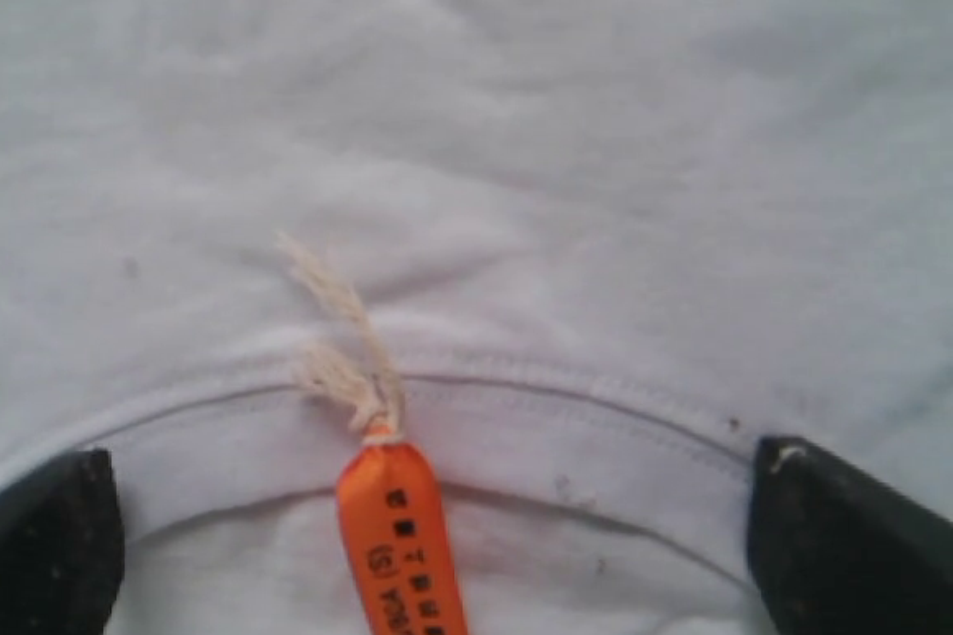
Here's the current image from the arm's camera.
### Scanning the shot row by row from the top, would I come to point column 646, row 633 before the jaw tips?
no

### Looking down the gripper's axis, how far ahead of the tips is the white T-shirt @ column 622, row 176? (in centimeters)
1.4 centimeters

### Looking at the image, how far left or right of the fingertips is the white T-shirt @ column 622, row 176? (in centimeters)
right by 2.7 centimeters

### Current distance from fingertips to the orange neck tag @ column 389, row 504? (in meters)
0.011 meters

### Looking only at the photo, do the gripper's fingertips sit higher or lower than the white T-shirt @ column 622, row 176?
lower

